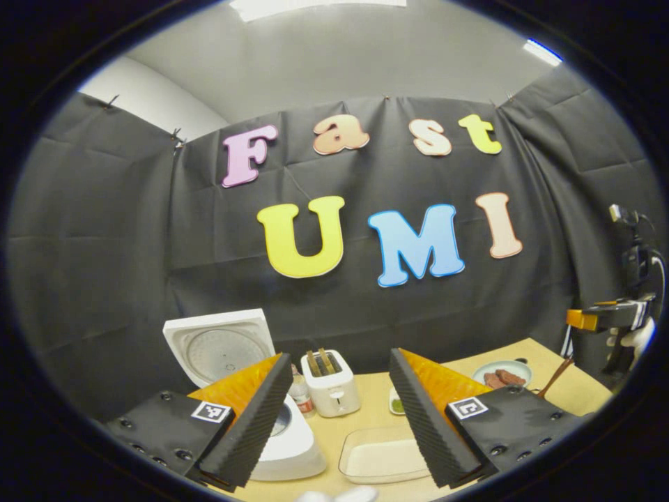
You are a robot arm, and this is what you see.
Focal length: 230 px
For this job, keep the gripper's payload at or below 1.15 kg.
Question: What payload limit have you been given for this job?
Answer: My payload limit for this job is 1.15 kg.

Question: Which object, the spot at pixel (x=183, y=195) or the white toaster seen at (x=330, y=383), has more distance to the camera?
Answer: the spot at pixel (x=183, y=195)

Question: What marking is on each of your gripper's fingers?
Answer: Each one has a square black-and-white fiducial tag on it.

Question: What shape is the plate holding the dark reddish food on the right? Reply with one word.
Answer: Round

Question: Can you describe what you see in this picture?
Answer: Two black and orange gripper fingers reach over a light wooden table with a white appliance with its lid open, a toaster, a clear container and a plate of food, in front of a black curtain with colourful letters on it.

